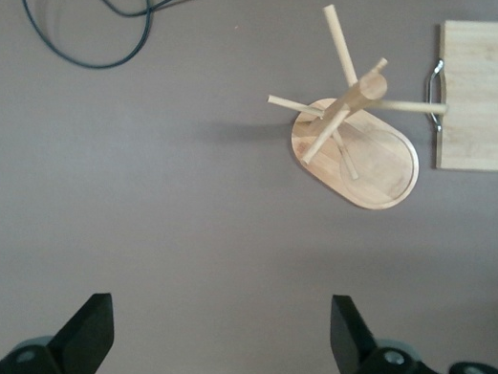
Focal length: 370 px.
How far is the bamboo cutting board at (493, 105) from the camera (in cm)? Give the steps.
True span ≈ 23.8 cm
Edge pixels: (491, 170), (496, 22)
Span in the image = √((496 - 491)² + (170 - 22)²) = 148 px
Distance from the camera = focal length · true span / span in the image = 370 · 23.8 / 148 = 59.5 cm
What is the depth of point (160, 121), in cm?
61.3
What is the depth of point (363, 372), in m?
0.099
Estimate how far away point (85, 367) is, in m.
0.126
